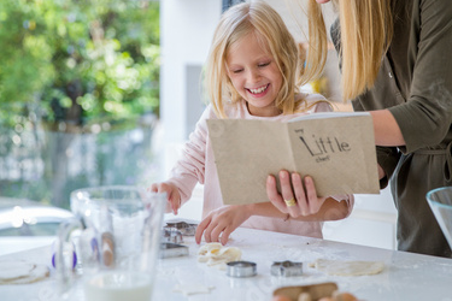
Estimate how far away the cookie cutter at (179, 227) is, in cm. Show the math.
Edges: (165, 223), (195, 231)
True span parallel to the image plane ≈ 5.8 cm
Apparent span = √((195 - 165)² + (231 - 223)²) = 31 px
Focal length ≈ 720 px
Depth = focal length · true span / apparent span = 720 · 5.8 / 31 = 134.7 cm
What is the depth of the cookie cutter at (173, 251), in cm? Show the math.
Edges: (159, 250), (188, 250)
True span parallel to the image plane ≈ 4.8 cm
Apparent span = 188 - 159 = 29 px
Depth = focal length · true span / apparent span = 720 · 4.8 / 29 = 119.2 cm
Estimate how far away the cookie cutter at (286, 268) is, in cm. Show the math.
Edges: (270, 268), (303, 268)
True span parallel to the image plane ≈ 4.7 cm
Apparent span = 303 - 270 = 33 px
Depth = focal length · true span / apparent span = 720 · 4.7 / 33 = 102.5 cm
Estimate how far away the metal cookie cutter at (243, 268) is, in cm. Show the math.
Edges: (226, 269), (256, 269)
True span parallel to the image plane ≈ 4.5 cm
Apparent span = 256 - 226 = 30 px
Depth = focal length · true span / apparent span = 720 · 4.5 / 30 = 108.0 cm
